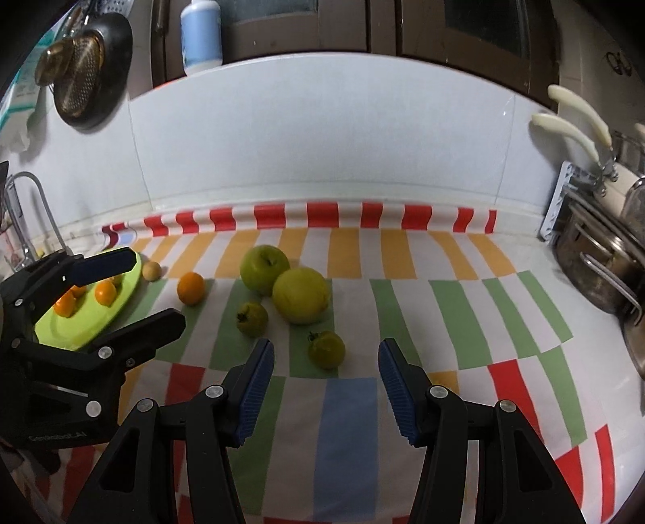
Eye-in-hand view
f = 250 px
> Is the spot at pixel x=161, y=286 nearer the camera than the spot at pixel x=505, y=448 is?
no
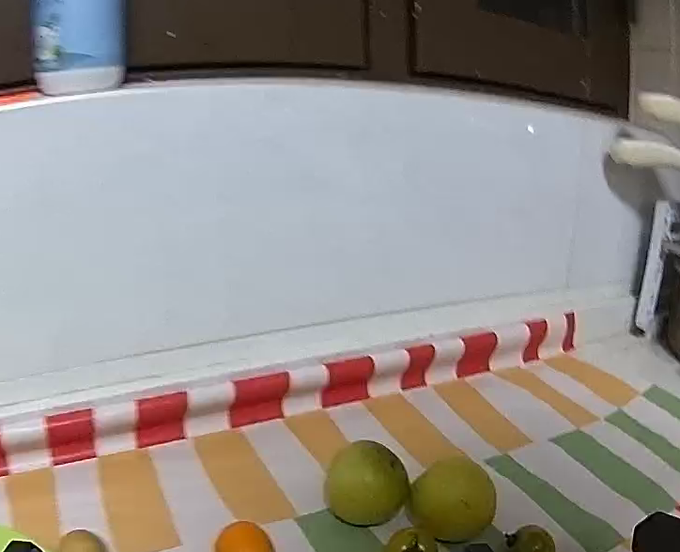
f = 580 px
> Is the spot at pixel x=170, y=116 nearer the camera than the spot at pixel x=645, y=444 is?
yes
